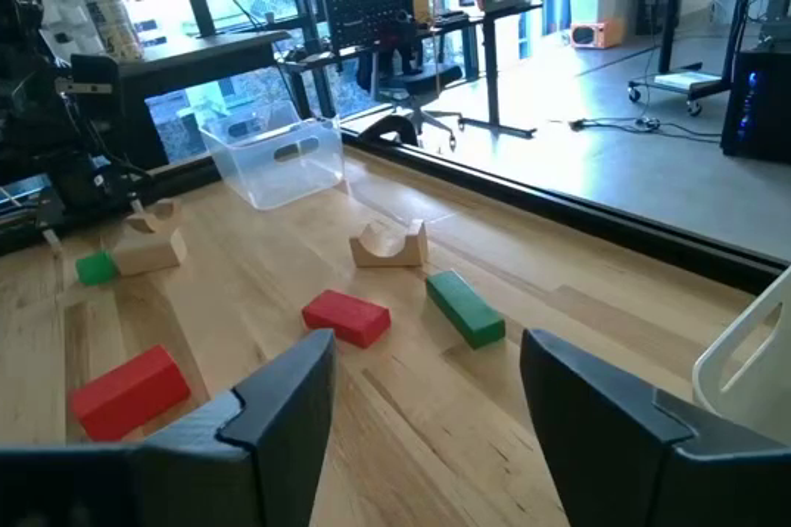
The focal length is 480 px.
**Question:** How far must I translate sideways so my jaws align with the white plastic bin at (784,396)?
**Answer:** 19.1 centimetres to the right.

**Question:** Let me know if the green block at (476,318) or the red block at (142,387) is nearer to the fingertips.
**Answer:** The answer is the green block.

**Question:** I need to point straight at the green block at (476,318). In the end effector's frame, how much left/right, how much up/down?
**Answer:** The gripper should go 4.7 centimetres to the right and 8.9 centimetres down.

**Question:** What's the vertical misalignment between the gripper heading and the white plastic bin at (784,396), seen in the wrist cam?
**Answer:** A correction of 9.1 centimetres down.

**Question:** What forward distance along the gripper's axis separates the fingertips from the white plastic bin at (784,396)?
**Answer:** That'd be 10.7 centimetres.

